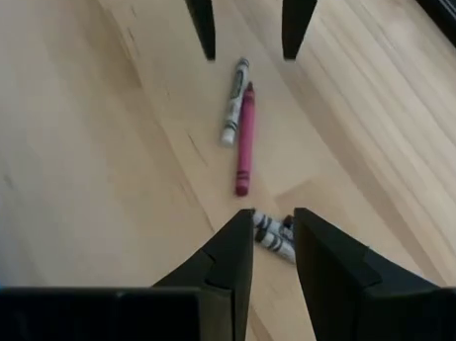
The gripper's vertical error to the red crayon @ (246, 119), expressed in its own frame, is 0.3 inches up.
To be in line with the red crayon @ (246, 119), the fingertips should slide 0.4 inches left.
The picture puts the red crayon @ (246, 119) at a depth of 8.9 inches.
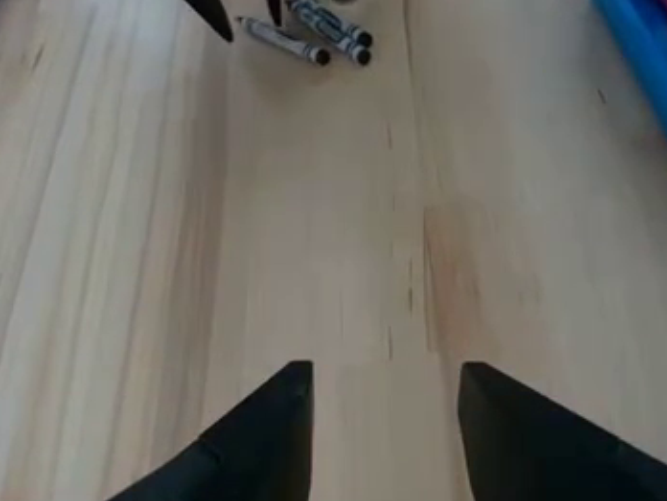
The gripper's vertical error to the silver-grey crayon @ (261, 31), expressed in its own frame, is 2.9 inches up.
To be in line with the silver-grey crayon @ (261, 31), the fingertips should slide 2.3 inches left.
The picture puts the silver-grey crayon @ (261, 31) at a depth of 15.5 inches.
